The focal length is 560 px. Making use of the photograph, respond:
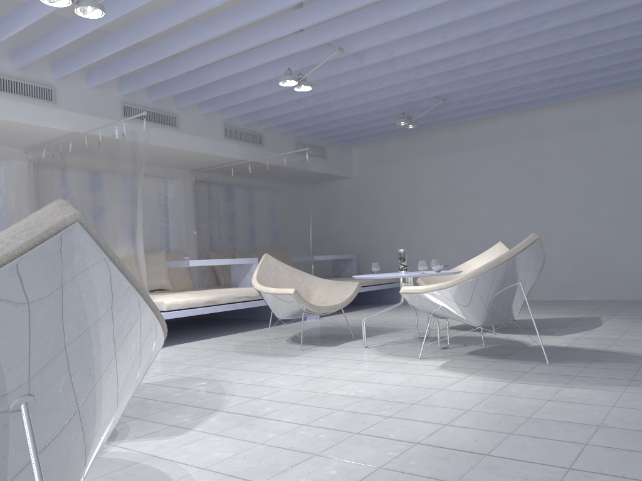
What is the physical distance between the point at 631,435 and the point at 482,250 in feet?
19.8

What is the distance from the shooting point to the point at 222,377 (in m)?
3.29

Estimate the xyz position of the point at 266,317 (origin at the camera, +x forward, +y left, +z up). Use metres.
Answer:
(6.70, 0.66, -0.93)

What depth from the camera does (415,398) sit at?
2578mm

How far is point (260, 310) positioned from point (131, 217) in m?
2.46

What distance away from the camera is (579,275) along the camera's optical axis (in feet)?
23.2

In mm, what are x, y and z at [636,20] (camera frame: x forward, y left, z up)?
(4458, -2531, 1767)

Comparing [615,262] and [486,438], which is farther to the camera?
[615,262]

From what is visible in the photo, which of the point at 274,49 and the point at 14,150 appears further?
the point at 14,150

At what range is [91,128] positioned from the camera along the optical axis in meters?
5.35

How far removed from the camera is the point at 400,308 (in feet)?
23.7

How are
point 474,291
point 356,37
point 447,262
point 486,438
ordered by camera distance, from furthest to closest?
point 447,262, point 356,37, point 474,291, point 486,438

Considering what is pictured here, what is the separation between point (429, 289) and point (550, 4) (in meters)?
2.48

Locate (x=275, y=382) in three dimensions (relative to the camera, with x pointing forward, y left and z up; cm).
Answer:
(309, 25, -79)

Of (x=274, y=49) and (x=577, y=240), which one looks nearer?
(x=274, y=49)

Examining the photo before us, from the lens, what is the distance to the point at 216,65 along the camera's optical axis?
17.4ft

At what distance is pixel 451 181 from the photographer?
26.5 feet

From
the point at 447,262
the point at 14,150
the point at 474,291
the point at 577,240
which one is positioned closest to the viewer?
the point at 474,291

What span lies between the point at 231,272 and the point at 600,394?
5.09 m

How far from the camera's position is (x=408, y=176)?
850cm

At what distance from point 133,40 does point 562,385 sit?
385 cm

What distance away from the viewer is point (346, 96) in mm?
6107

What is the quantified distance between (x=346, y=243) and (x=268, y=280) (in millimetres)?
4610
